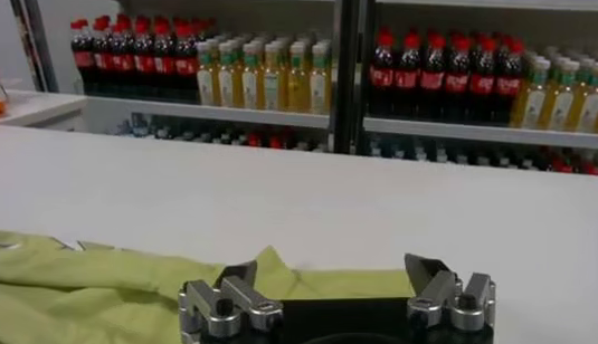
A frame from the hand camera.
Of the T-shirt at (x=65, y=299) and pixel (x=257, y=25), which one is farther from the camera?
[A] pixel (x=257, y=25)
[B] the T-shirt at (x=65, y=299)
[A]
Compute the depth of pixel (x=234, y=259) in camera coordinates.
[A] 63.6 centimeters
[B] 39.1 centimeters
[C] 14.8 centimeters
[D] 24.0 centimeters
[B]
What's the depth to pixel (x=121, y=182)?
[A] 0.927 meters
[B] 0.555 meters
[B]
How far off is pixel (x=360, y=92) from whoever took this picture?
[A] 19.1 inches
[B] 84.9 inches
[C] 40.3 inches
[C]
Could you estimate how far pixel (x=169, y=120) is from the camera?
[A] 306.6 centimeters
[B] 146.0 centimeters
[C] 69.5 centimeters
[B]
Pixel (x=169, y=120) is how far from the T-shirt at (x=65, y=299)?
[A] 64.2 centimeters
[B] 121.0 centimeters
[B]
